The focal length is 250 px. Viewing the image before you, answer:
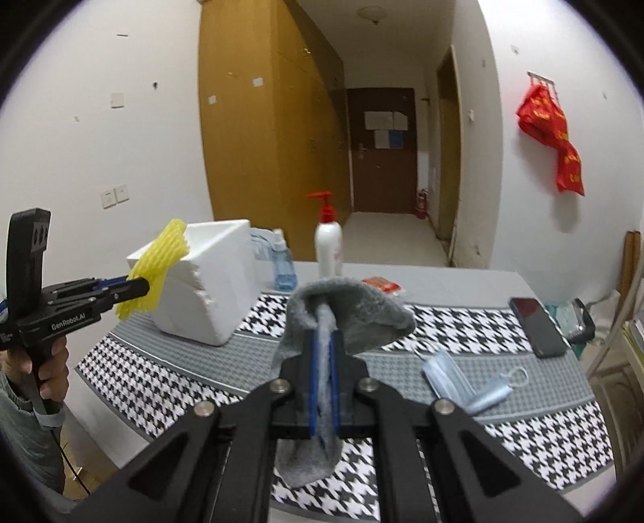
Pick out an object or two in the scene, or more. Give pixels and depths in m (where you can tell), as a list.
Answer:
- white box (201,282): 0.317 m
- houndstooth mat (503,322): 0.352 m
- black phone (537,326)
- blue spray bottle (284,266): 0.494 m
- grey fluffy sock (354,310): 0.132 m
- white pump bottle (328,246): 0.414 m

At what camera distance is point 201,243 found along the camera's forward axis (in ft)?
1.535

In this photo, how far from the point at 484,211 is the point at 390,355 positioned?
1407 millimetres

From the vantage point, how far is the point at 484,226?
128.4 centimetres

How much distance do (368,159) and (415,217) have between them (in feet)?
3.797

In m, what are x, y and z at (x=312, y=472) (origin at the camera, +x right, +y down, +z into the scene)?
(-0.005, 0.097, 0.091)

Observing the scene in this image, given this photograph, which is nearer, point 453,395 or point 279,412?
point 279,412

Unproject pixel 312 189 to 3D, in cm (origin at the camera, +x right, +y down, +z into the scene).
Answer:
(-8.3, -72.4, 202.6)

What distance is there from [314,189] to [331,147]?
0.806m

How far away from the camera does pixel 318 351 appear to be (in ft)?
0.336

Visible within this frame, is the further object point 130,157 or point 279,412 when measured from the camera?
point 130,157

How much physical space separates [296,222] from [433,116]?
2359 millimetres

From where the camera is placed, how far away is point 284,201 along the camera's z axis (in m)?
1.516

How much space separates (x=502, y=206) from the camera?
1.029 metres

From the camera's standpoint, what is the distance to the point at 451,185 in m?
2.363

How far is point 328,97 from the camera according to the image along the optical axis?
2.221 meters

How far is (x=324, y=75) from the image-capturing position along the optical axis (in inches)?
79.65

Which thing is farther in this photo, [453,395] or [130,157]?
[130,157]
